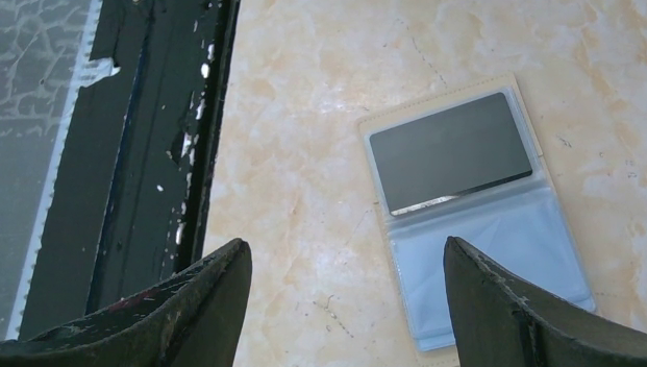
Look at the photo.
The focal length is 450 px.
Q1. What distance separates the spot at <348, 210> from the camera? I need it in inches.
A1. 11.2 inches

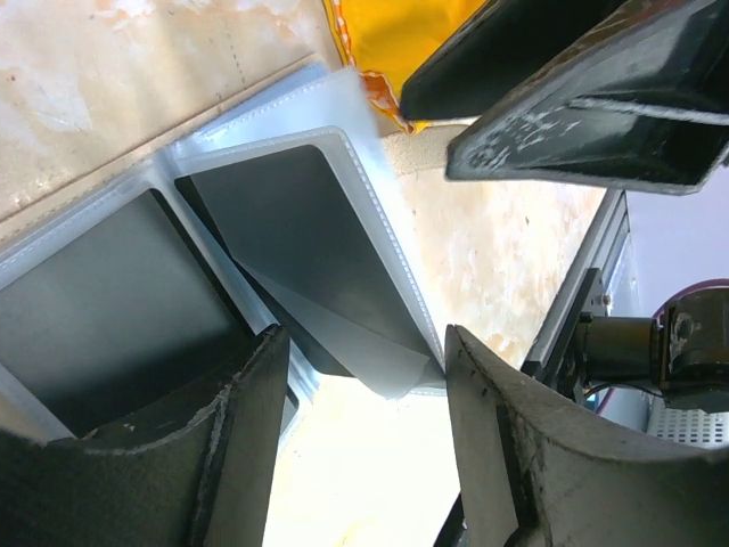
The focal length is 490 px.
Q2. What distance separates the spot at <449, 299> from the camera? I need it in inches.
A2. 10.6 inches

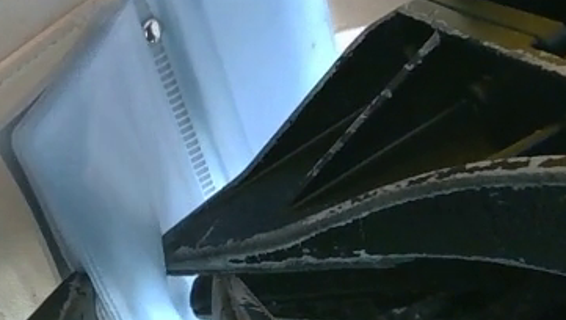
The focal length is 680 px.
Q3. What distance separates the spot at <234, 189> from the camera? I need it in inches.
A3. 6.4 inches

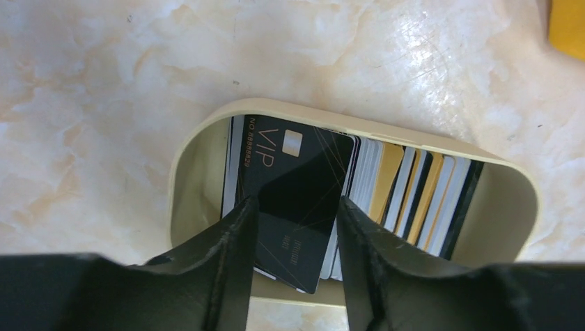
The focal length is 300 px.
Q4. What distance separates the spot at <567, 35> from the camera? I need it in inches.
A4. 5.9 inches

